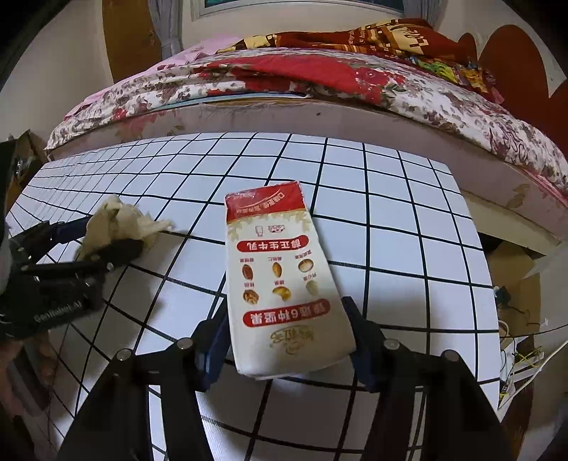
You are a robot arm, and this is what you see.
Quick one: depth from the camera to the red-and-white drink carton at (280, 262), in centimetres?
10.7
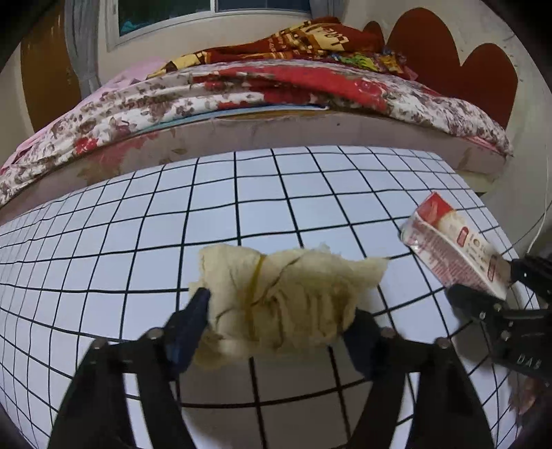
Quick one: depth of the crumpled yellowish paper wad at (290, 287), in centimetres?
9.3
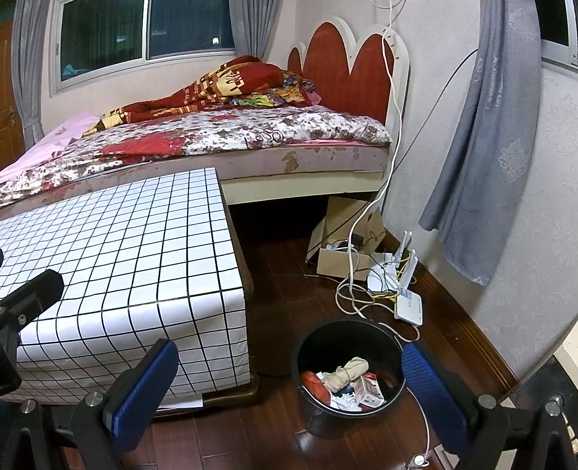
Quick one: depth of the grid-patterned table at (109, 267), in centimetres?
39.3
